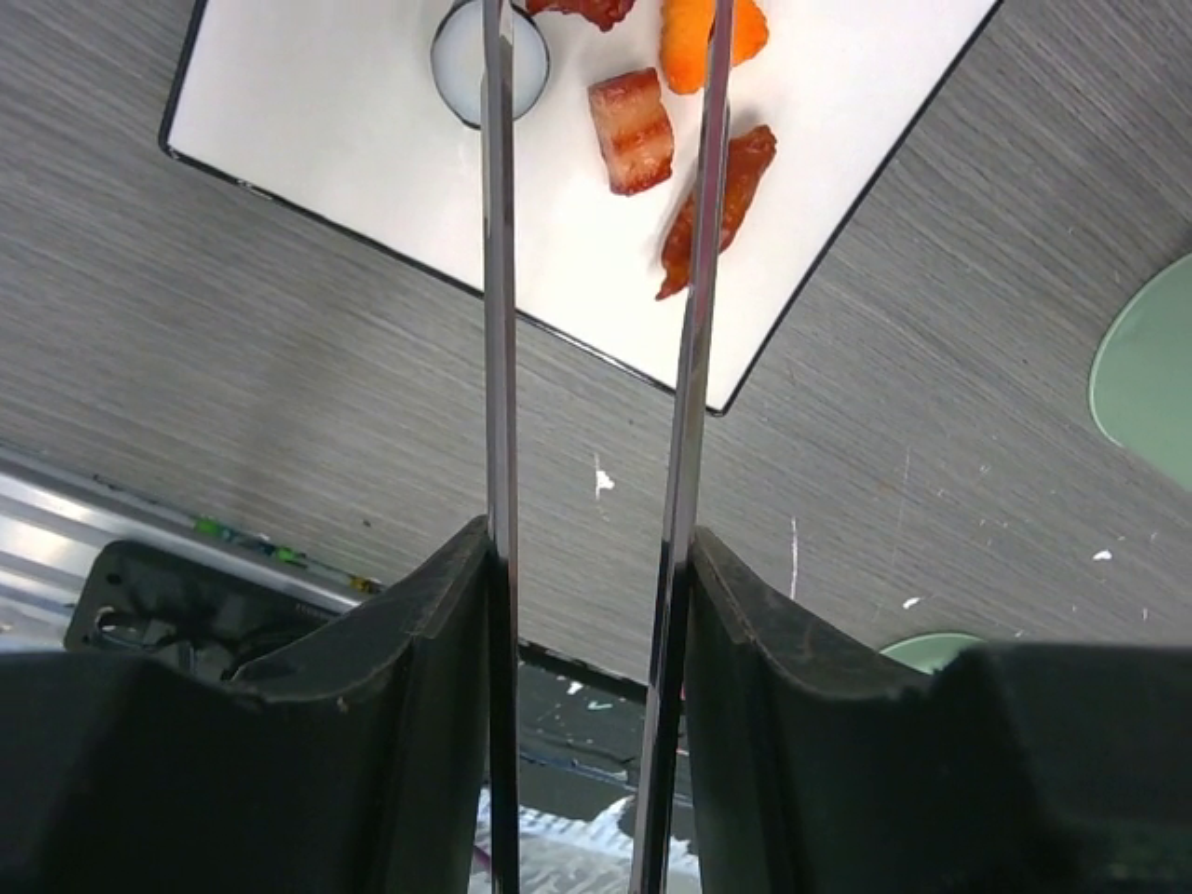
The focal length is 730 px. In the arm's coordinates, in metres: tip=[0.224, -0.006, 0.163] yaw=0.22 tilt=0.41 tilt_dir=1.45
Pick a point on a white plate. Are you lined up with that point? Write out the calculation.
White plate: pixel (308, 101)
Where the gripper would land: (537, 321)
Error right in the image ≈ -0.069 m
Error up in the image ≈ 0.073 m
Image right, in the arm's axes = (cos(yaw), sin(yaw)) = (cos(0.22), sin(0.22)) = (0.976, 0.218)
Image up, in the arm's axes = (-sin(yaw), cos(yaw)) = (-0.218, 0.976)
Move = error right · image right + error up · image up = -0.069 · (0.976, 0.218) + 0.073 · (-0.218, 0.976) = (-0.083, 0.056) m
New position = tip + move = (0.224, -0.006) + (-0.083, 0.056) = (0.141, 0.050) m
Length of the move = √((-0.083)² + 0.056²) = 0.100 m
Lined up (within 0.02 m)? 0.100 ≥ 0.02, so no
